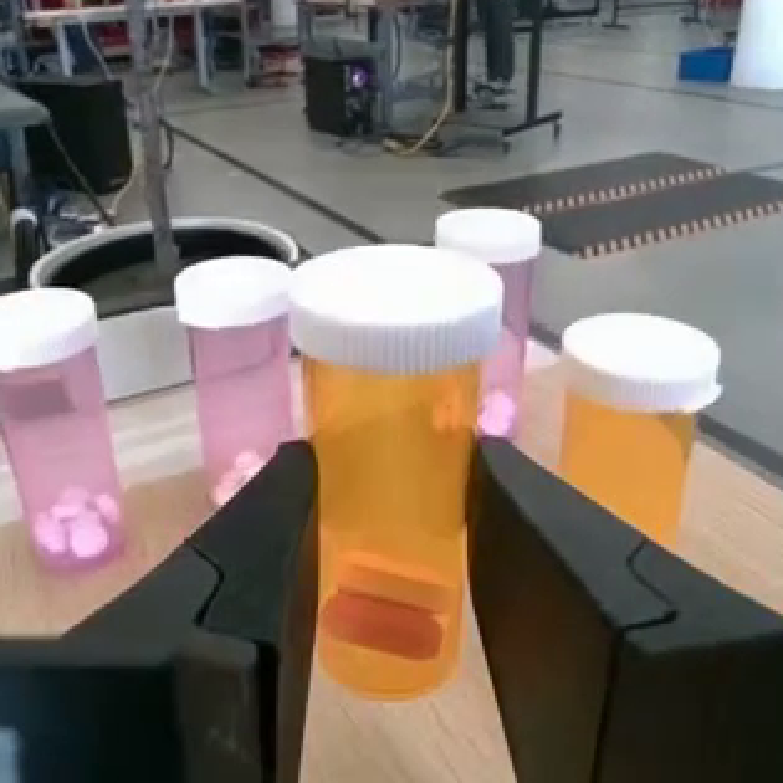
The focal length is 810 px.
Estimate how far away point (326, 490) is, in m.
0.102
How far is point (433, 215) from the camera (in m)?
3.328
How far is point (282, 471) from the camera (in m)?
0.094
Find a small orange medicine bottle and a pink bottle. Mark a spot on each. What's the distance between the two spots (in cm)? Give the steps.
Small orange medicine bottle: at (393, 302), depth ≈ 9.3 cm
Pink bottle: at (31, 326), depth ≈ 16.5 cm
Difference in the image plane ≈ 6.7 cm
Depth difference = 16.5 - 9.3 = 7.2 cm
Straight-line distance = √(difference in the image plane² + depth difference²) = √(6.7² + 7.2²) = 9.8 cm
